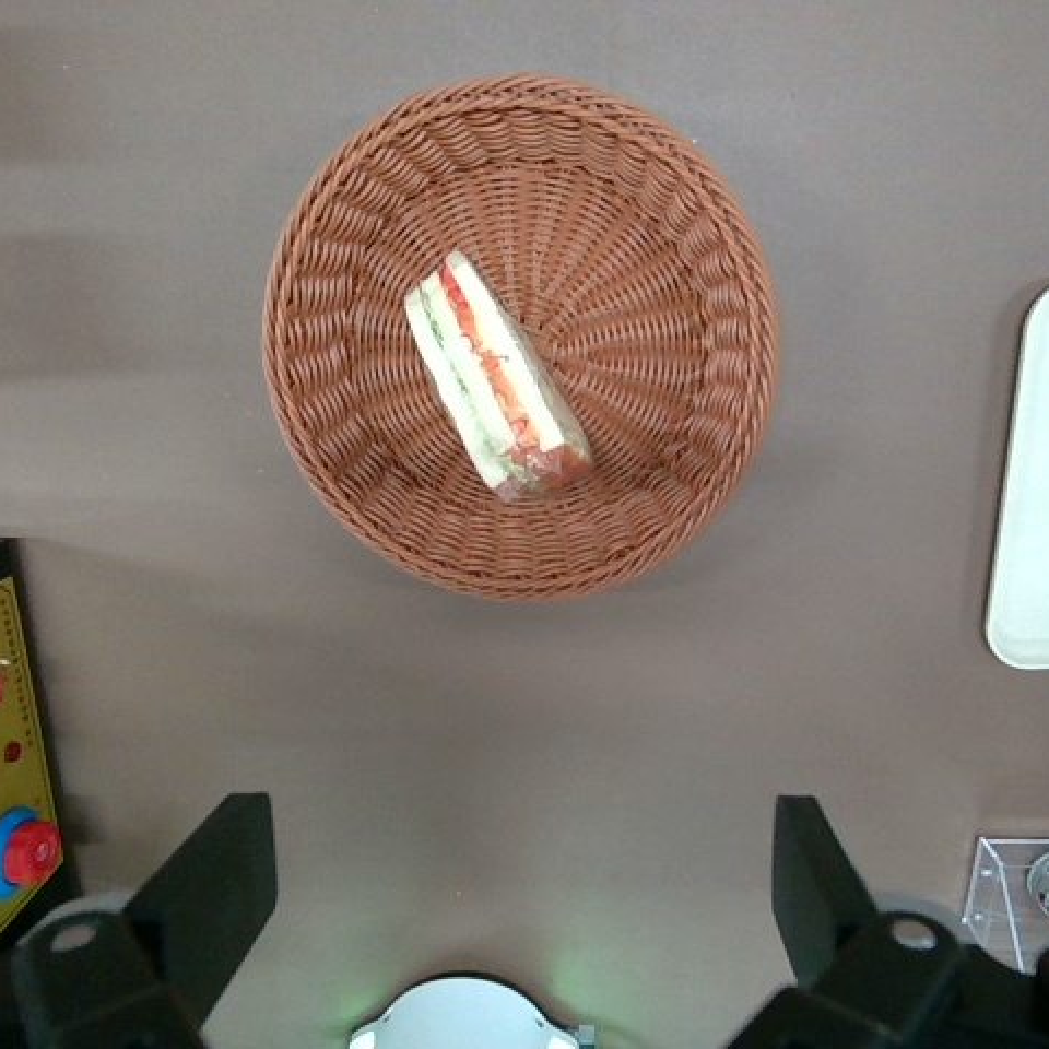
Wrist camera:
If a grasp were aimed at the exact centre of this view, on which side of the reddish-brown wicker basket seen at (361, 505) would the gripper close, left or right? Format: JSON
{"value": "right"}

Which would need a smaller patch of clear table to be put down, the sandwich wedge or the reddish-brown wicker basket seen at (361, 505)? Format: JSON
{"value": "the sandwich wedge"}

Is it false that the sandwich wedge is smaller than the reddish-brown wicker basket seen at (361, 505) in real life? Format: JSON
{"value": "no"}

